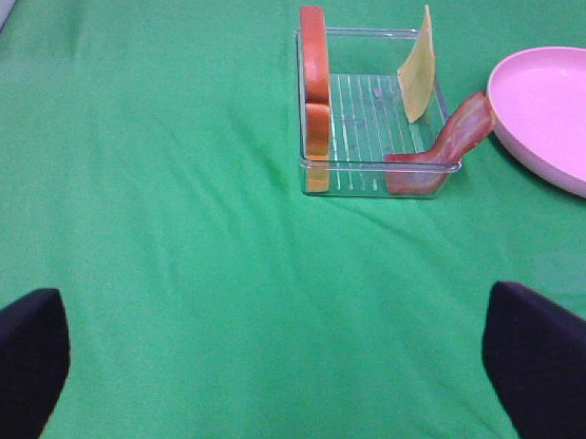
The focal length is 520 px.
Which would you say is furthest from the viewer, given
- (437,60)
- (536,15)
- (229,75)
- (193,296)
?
(536,15)

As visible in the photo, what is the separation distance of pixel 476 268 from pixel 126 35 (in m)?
0.447

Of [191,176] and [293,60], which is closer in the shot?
[191,176]

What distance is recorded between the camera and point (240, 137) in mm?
495

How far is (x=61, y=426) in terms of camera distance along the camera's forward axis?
33.3 cm

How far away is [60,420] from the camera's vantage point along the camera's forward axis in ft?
1.100

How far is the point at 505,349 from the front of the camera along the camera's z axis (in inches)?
4.57

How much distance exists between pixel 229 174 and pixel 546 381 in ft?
1.264

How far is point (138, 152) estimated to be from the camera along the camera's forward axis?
474 millimetres

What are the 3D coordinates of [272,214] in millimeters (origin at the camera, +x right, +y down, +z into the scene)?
(-17, -4, 443)

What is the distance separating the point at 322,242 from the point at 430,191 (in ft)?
0.353

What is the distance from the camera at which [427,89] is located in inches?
19.02

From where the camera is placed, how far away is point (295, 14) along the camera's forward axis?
627mm

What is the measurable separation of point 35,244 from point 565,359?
1.315 ft

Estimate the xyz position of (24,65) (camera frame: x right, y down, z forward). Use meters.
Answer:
(-0.284, -0.162, 0.538)

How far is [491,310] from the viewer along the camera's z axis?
0.122 metres

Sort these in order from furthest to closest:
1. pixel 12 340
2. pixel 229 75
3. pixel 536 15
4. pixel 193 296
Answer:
pixel 536 15
pixel 229 75
pixel 193 296
pixel 12 340

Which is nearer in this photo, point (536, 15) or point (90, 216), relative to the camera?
point (90, 216)

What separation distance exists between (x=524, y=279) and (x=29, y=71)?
0.513 meters

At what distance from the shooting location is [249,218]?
438 millimetres

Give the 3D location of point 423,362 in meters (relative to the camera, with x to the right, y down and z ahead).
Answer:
(0.091, 0.099, 0.375)

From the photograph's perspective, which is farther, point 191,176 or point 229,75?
point 229,75

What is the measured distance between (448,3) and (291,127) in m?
0.313
